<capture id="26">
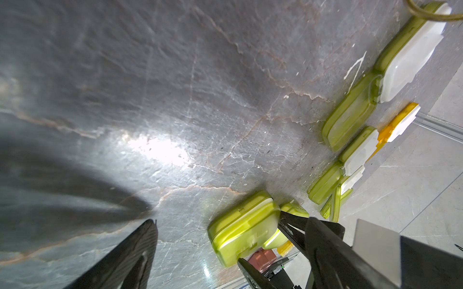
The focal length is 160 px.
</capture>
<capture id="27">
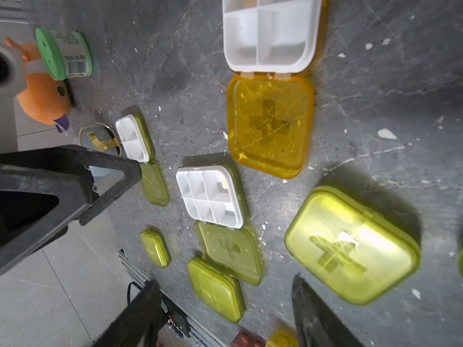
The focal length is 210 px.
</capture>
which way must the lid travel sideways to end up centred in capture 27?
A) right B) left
B
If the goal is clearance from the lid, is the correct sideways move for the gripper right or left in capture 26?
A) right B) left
B
